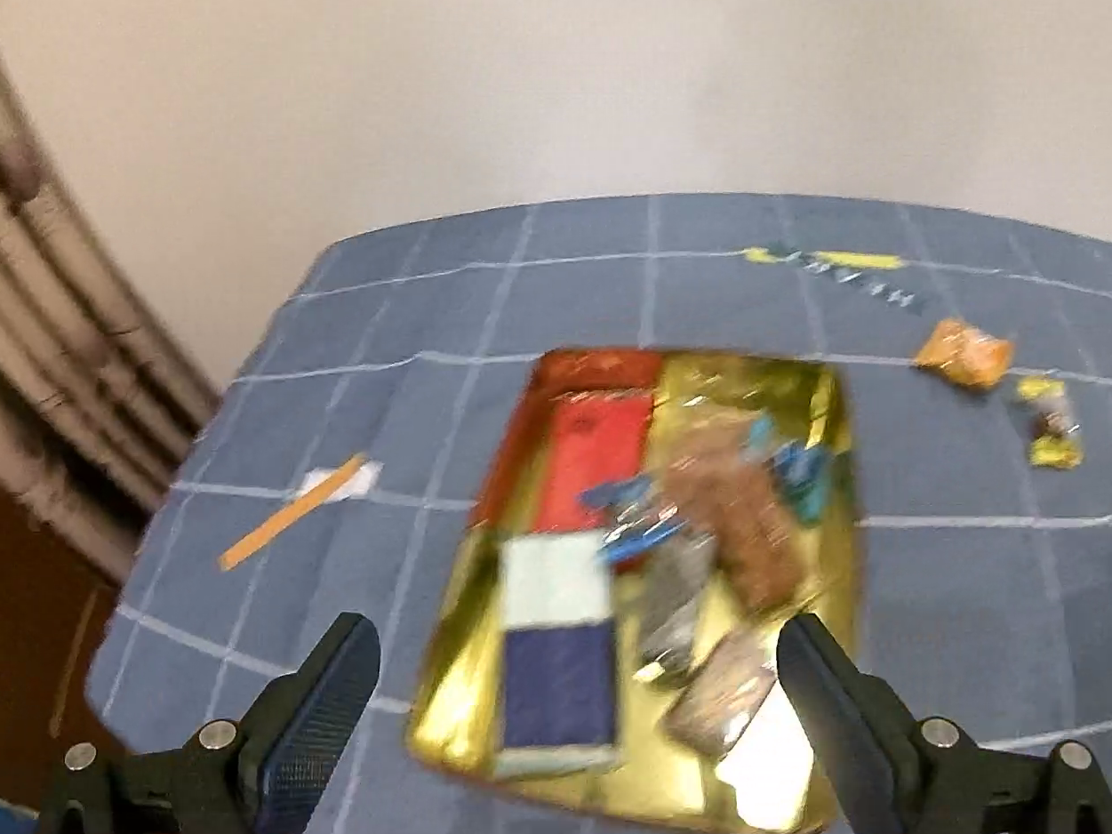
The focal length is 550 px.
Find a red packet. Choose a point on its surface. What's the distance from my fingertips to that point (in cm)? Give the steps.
Where the fingertips would meet: pixel (577, 613), depth: about 13.1 cm
Red packet: pixel (597, 429), depth: about 32.1 cm
Forward = object depth - fingertip depth = 32.1 - 13.1 = 19.0 cm
Right of the fingertips: about 1.2 cm
Down from the fingertips: about -5.9 cm
Distance = sqrt(forward^2 + right^2 + down^2) = sqrt(19.0^2 + 1.2^2 + (-5.9)^2) = 19.9 cm
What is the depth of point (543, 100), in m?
0.436
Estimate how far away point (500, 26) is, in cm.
37.4
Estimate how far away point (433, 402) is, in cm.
38.2
